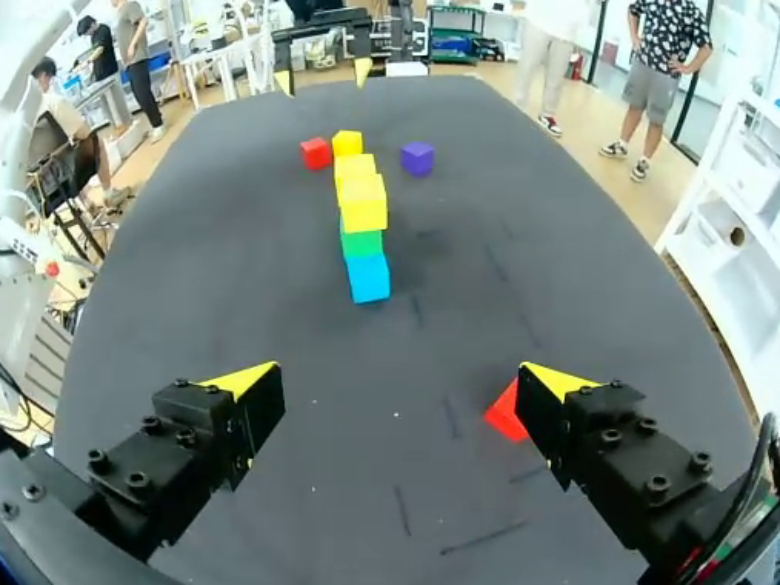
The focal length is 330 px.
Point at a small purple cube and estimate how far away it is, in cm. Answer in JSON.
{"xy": [417, 156], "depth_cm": 36.9}
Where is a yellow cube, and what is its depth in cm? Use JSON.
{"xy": [362, 194], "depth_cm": 21.2}
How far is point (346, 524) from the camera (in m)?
0.145
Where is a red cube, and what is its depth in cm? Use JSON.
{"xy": [317, 153], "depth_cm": 38.7}
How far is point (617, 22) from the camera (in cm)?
266.4
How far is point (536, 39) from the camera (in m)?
1.581
